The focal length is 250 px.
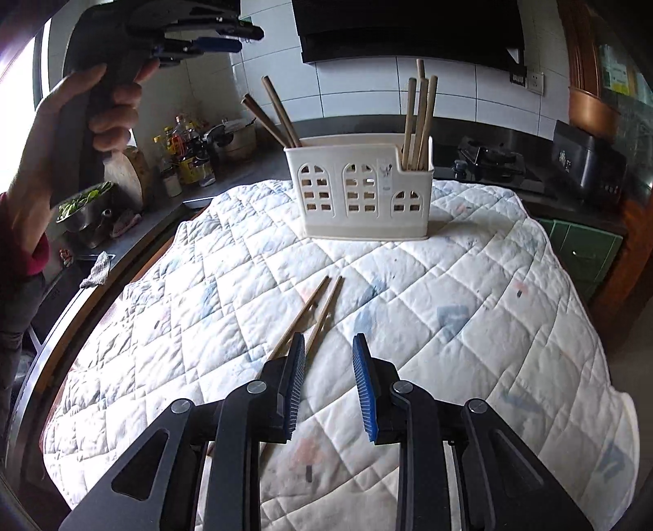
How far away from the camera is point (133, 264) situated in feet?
1.853

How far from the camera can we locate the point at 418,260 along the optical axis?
1.046ft

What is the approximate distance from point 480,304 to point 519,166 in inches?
27.39

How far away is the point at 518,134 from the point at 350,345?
1.153m

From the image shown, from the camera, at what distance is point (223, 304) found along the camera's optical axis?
30.4 centimetres

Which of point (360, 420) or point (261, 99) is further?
point (261, 99)

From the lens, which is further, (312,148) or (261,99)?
(261,99)

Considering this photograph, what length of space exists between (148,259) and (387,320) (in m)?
0.706

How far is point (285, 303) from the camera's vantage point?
29.3 centimetres

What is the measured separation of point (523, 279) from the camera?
262 millimetres

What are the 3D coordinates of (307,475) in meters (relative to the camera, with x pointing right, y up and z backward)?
(-0.014, -0.153, -0.151)

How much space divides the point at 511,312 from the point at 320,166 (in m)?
0.298

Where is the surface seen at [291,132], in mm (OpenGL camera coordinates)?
(-44, 186, -280)

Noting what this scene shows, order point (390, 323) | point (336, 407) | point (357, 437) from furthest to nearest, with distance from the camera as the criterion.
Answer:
point (390, 323), point (336, 407), point (357, 437)

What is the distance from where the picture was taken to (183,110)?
0.866m

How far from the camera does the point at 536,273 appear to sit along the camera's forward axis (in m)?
0.262

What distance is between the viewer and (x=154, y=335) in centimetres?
27.7

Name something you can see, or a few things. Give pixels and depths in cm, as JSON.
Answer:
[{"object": "round board", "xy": [126, 172], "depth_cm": 61.0}, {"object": "quilted cloth", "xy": [469, 294], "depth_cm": 26.2}, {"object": "white slotted utensil holder", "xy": [359, 191], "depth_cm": 31.7}]
